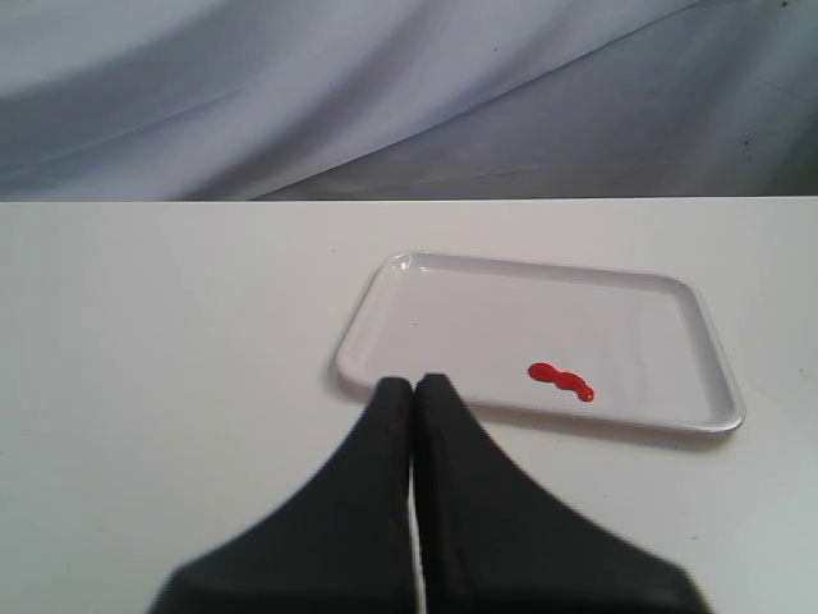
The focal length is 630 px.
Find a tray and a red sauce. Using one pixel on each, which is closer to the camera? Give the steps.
Tray: pixel (665, 320), depth ≈ 49.1 cm
Red sauce: pixel (561, 380), depth ≈ 43.0 cm
Depths: 43.0 < 49.1
Closer: red sauce
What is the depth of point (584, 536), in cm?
7.0
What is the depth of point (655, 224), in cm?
64.5
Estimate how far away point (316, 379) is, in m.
0.437
